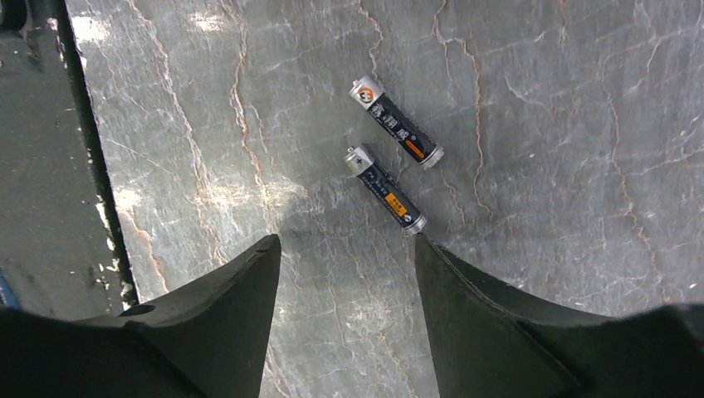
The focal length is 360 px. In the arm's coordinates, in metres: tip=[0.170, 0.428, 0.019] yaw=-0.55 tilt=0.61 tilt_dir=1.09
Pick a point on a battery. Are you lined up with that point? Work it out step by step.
Battery: pixel (360, 161)
Where the gripper would land, going straight down: (347, 234)
Offset right in the image ≈ 0.006 m
Offset up in the image ≈ 0.034 m
Image right, in the arm's axes = (cos(yaw), sin(yaw)) = (cos(-0.55), sin(-0.55)) = (0.853, -0.523)
Image up, in the arm's axes = (-sin(yaw), cos(yaw)) = (0.523, 0.853)
Move = offset right × image right + offset up × image up = 0.006 × (0.853, -0.523) + 0.034 × (0.523, 0.853) = (0.023, 0.026) m
Goal = tip + move = (0.170, 0.428) + (0.023, 0.026) = (0.193, 0.454) m
Distance to move = √(0.023² + 0.026²) = 0.035 m
Lined up (within 0.02 m)? 0.035 ≥ 0.02, so no
